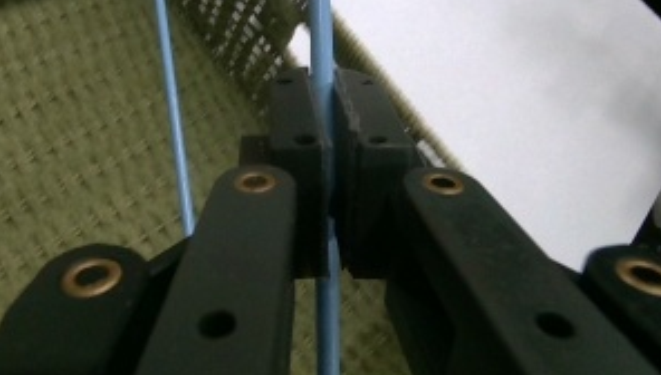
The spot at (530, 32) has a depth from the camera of 52 cm.
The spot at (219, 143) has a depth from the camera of 31 cm.
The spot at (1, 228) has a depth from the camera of 23 cm.
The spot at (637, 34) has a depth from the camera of 63 cm.
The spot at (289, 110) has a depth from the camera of 10 cm.
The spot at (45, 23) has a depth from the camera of 28 cm.
